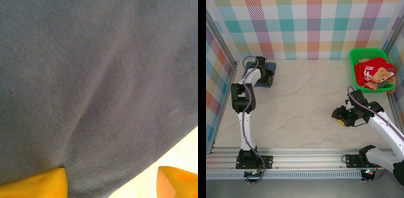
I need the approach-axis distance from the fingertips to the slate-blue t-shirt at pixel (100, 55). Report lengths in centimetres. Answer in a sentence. Depth-wise, along the approach, the slate-blue t-shirt at pixel (100, 55) lies in front of the fingers by 1.5 centimetres.
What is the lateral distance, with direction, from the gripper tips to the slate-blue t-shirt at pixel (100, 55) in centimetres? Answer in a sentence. Measured left/right from the fingertips, the slate-blue t-shirt at pixel (100, 55) sits 0.4 centimetres left.
